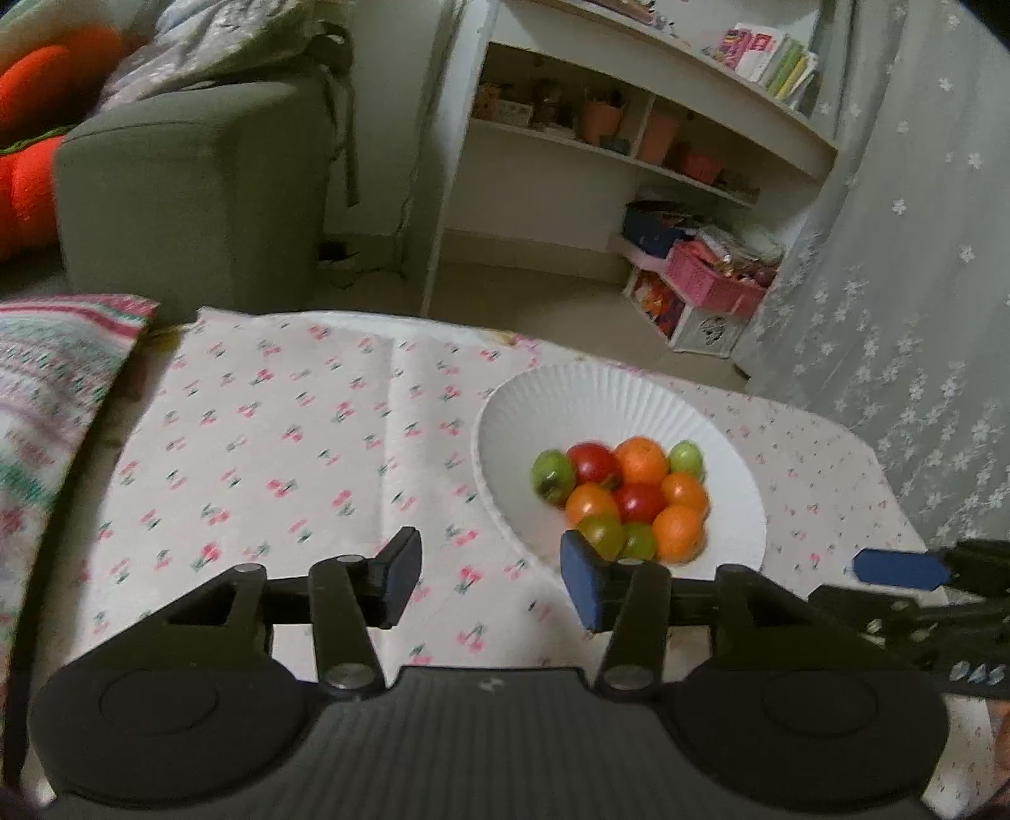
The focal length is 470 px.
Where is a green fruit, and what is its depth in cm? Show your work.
Position in the image: (552, 471)
Edges: (539, 496), (566, 456)
Size in pixels = sqrt((566 - 539)^2 + (496 - 456)^2) = 48 px
Real size ≈ 2.9 cm
Distance = focal length * real size / size in pixels = 470 * 2.9 / 48 = 28.4 cm
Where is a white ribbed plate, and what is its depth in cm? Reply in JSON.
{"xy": [559, 405], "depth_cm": 33.9}
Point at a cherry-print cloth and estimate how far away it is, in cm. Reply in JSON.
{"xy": [285, 442], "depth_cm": 29.4}
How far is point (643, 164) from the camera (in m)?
1.008
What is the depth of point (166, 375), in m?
0.303
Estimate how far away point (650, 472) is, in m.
0.299
